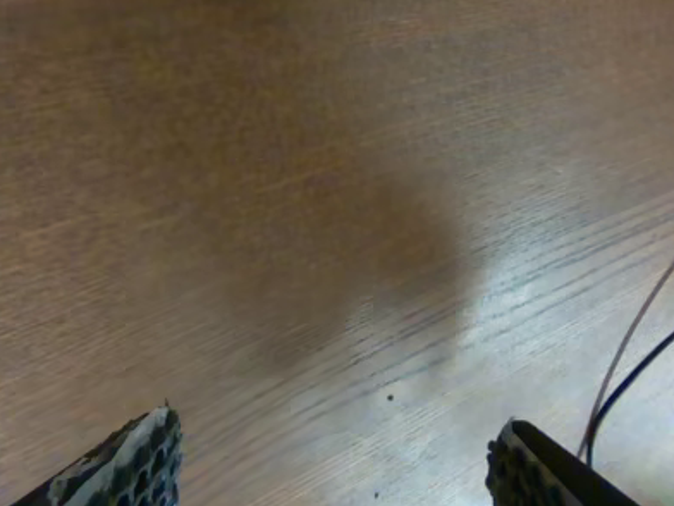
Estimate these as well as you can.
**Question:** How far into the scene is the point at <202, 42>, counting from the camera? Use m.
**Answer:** 0.160 m from the camera.

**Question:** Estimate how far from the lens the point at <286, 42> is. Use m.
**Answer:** 0.172 m, roughly.

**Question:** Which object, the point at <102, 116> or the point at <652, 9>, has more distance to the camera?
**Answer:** Looks like the point at <652, 9>.

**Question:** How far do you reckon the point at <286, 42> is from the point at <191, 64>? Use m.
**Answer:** Roughly 0.031 m.

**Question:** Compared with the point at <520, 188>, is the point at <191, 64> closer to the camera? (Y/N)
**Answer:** Y

